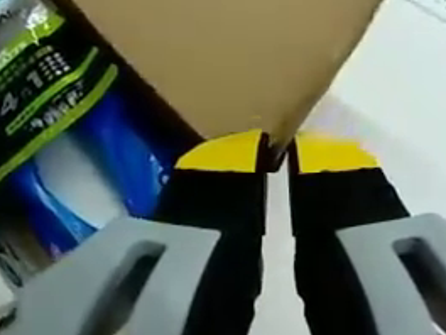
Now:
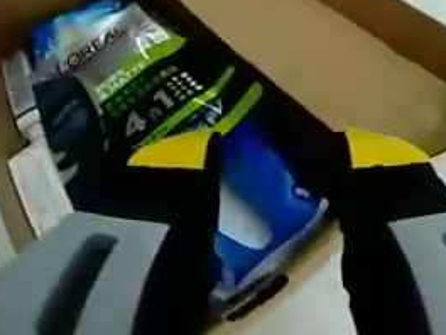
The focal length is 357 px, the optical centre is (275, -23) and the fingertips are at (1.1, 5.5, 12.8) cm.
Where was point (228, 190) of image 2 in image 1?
[93, 170]
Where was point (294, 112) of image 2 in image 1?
[147, 93]
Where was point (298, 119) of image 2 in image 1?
[150, 100]
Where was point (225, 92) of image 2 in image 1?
[88, 73]
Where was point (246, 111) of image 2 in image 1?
[104, 91]
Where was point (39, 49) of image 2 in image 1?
out of view
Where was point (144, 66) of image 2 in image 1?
[24, 47]
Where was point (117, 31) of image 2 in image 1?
[9, 12]
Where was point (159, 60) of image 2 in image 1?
[38, 40]
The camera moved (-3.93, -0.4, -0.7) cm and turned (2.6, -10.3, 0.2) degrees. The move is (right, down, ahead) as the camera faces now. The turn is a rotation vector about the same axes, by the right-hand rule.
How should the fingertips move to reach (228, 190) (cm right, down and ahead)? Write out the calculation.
Same point in image 1: (93, 170)
Lens distortion: too large to triangulate
Depth ~ 15.2 cm
Right of the camera ~ -2.3 cm
Down from the camera ~ 10.5 cm
From the fingertips = (right, down, depth) - fingertips = (-2.3, 10.5, 15.2) - (1.1, 5.5, 12.8) = (-3.4, 5.0, 2.4) cm
If I closed now, would that point be between the fingertips? no
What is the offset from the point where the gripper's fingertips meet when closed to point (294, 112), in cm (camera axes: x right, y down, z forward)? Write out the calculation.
Same point in image 1: (147, 93)
Lens distortion: too large to triangulate
Depth ~ 16.7 cm
Right of the camera ~ 0.9 cm
Down from the camera ~ 6.7 cm
From the fingertips = (right, down, depth) - fingertips = (0.9, 6.7, 16.7) - (1.1, 5.5, 12.8) = (-0.2, 1.2, 3.9) cm
If I closed now, would that point be between the fingertips? no
